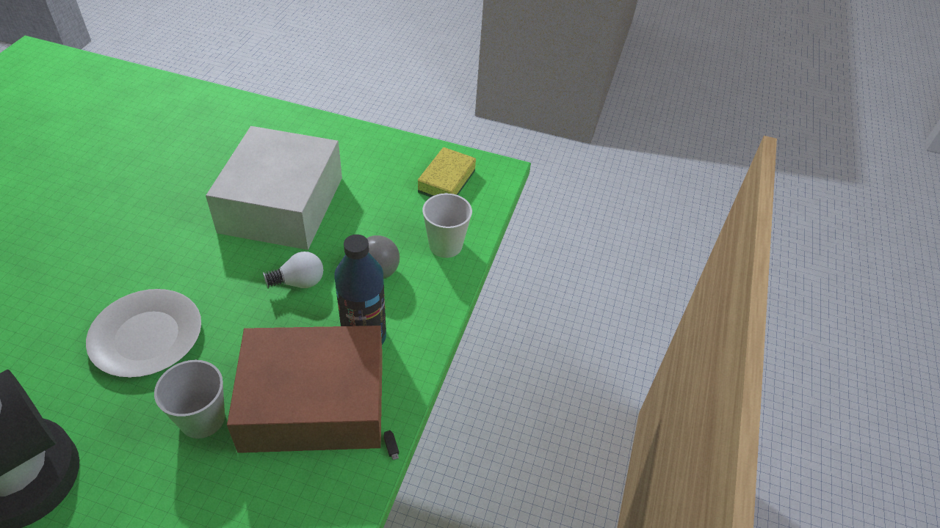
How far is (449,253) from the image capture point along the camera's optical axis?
1124mm

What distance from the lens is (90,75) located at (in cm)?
139.5

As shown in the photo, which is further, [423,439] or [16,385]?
[423,439]

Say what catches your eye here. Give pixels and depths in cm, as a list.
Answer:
- sponge (446, 173): 122.0 cm
- cup (191, 396): 92.7 cm

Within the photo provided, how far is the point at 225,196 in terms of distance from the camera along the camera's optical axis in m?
1.080

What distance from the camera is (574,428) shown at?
1.723m

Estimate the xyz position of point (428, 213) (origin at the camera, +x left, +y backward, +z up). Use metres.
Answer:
(0.064, -1.115, 0.077)

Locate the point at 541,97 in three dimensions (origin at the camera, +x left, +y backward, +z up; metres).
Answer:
(-0.233, -2.365, 0.544)

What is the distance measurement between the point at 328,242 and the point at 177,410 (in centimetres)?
34.9

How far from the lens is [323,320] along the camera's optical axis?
104.0 centimetres

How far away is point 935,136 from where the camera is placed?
8.126 ft

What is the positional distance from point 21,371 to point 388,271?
1.642 feet

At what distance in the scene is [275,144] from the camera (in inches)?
45.86

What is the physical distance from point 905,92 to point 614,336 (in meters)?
1.743

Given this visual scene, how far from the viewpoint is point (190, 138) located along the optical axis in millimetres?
1290

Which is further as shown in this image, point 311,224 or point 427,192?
point 427,192

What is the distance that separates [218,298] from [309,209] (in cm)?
18.6

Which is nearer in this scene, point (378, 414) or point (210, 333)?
point (378, 414)
